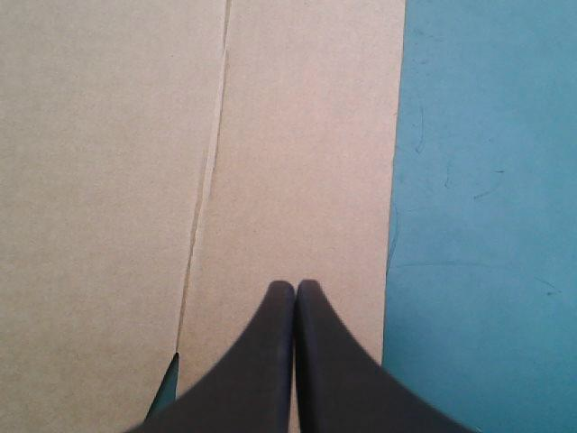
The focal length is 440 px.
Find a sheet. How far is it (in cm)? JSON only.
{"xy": [487, 180], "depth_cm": 22.9}
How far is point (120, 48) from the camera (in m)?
0.257
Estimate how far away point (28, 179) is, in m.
0.243
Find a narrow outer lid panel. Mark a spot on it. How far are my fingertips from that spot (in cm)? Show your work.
Where the fingertips would meet: pixel (292, 312), depth ≈ 12.2 cm
Narrow outer lid panel: pixel (306, 162), depth ≈ 23.7 cm
Forward = object depth − fingertip depth = 23.7 − 12.2 = 11.5 cm
Right of the fingertips ≈ 0.9 cm
Down from the fingertips ≈ -5.0 cm
Distance = √(forward² + right² + down²) = √(11.5² + 0.9² + (-5.0)²) = 12.6 cm
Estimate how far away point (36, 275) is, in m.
0.232
